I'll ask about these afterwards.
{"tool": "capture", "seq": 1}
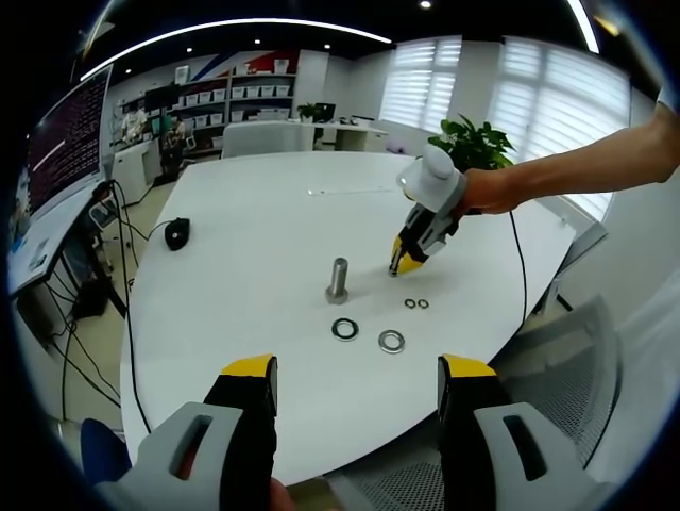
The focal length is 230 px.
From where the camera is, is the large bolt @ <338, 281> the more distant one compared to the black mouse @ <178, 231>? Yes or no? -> no
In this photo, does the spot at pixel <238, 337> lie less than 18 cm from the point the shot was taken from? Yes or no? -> no
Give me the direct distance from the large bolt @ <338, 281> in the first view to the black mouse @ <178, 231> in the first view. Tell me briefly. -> Just about 34.9 cm.
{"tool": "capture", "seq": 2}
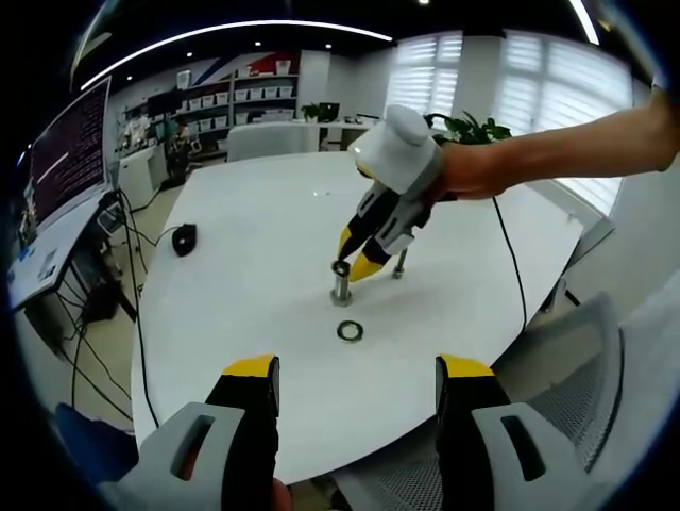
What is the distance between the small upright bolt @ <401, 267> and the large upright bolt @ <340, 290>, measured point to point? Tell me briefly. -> Somewhere around 12.4 cm.
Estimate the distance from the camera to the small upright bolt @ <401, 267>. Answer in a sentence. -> The small upright bolt @ <401, 267> sits about 38.2 cm away.
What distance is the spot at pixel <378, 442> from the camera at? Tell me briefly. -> Looks like 18.0 cm.
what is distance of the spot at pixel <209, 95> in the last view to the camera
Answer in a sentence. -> It's 276.2 cm away.
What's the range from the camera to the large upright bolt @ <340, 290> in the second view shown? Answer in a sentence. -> Its depth is about 31.7 cm.
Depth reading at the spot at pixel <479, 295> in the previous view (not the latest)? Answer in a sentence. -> The depth is 37.8 cm.
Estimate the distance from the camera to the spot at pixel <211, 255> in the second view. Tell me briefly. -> 38.3 cm or so.
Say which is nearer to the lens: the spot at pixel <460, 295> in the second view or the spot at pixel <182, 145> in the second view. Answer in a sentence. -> It looks like the spot at pixel <460, 295> in the second view is nearer.
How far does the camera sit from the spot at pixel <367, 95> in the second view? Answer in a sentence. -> The camera is 385.0 cm from the spot at pixel <367, 95> in the second view.
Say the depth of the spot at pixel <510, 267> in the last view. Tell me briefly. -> Roughly 45.1 cm.
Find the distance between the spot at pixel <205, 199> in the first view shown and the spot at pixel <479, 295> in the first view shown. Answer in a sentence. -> They're about 73.1 cm apart.
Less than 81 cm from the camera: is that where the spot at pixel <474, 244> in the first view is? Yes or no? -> yes
